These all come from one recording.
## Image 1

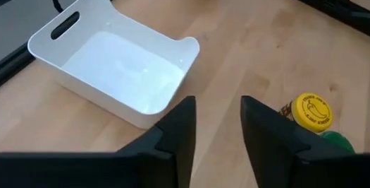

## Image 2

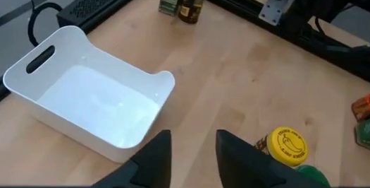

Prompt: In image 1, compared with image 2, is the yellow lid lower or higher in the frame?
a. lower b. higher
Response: b

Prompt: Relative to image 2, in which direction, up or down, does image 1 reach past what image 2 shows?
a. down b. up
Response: a

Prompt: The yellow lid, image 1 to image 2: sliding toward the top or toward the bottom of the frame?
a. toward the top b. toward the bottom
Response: b

